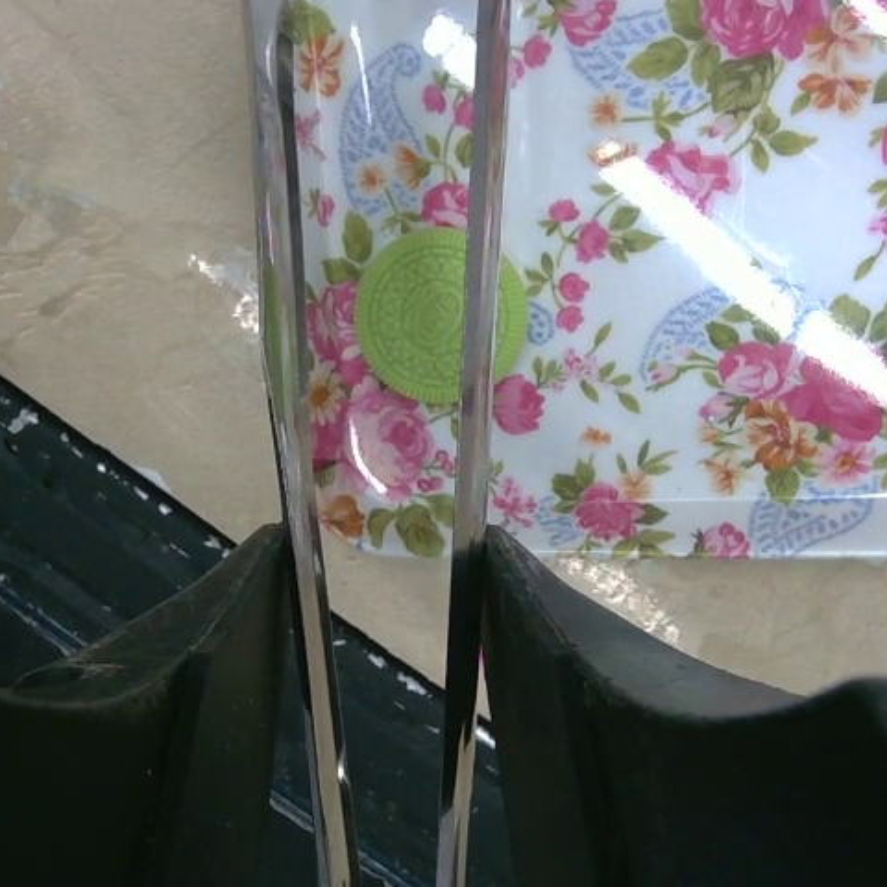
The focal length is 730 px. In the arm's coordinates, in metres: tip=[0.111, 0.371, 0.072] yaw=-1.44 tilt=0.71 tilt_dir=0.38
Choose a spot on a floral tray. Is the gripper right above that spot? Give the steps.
Floral tray: at (736, 211)
Going straight down, the gripper lands at: (428, 482)
Error right in the image ~ 0.074 m
Error up in the image ~ 0.070 m
Image right, in the arm's axes = (cos(yaw), sin(yaw)) = (cos(-1.44), sin(-1.44)) = (0.130, -0.991)
Image up, in the arm's axes = (-sin(yaw), cos(yaw)) = (0.991, 0.130)
Move = error right * image right + error up * image up = 0.074 * (0.130, -0.991) + 0.070 * (0.991, 0.130) = (0.079, -0.064) m
New position = tip + move = (0.111, 0.371) + (0.079, -0.064) = (0.190, 0.307) m
Distance to move = sqrt(0.079**2 + (-0.064)**2) = 0.102 m
Lined up (within 0.02 m)? 0.102 >= 0.02, so no
